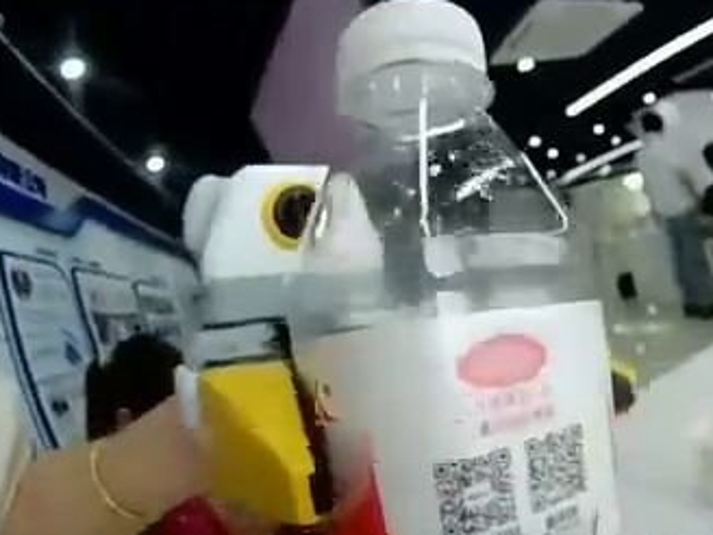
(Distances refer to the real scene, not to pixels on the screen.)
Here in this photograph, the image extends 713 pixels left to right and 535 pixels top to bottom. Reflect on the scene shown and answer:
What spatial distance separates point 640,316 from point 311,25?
4.157 meters

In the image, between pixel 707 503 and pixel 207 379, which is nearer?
pixel 207 379

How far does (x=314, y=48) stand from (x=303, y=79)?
0.281ft

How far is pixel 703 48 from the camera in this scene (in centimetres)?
365.8

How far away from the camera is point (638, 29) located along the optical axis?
10.718 ft

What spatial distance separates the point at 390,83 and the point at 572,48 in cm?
392.8

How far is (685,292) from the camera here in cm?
286.1

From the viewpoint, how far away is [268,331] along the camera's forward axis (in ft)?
0.579

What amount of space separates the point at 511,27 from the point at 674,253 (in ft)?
6.904

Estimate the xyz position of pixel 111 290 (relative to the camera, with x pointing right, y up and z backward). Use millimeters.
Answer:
(-1704, -71, -2857)

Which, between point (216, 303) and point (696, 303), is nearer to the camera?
point (216, 303)

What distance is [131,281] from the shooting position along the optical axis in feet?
10.469

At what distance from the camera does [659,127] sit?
3040 mm

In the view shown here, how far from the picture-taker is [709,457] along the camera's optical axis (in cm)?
28.2

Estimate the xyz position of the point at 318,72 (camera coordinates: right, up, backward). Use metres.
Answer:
(-0.089, 0.352, -0.793)

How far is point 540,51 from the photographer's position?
3148mm

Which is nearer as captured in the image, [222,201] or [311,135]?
[222,201]

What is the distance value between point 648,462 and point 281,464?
538 millimetres

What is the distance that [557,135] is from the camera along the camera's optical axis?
526.0 cm

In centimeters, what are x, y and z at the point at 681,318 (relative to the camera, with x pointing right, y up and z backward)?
(266.6, -35.1, -312.8)

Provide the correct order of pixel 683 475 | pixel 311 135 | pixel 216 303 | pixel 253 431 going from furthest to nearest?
1. pixel 311 135
2. pixel 683 475
3. pixel 216 303
4. pixel 253 431

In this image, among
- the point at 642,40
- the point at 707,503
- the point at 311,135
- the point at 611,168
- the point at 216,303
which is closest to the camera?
the point at 216,303

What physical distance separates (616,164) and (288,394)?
5.681 metres
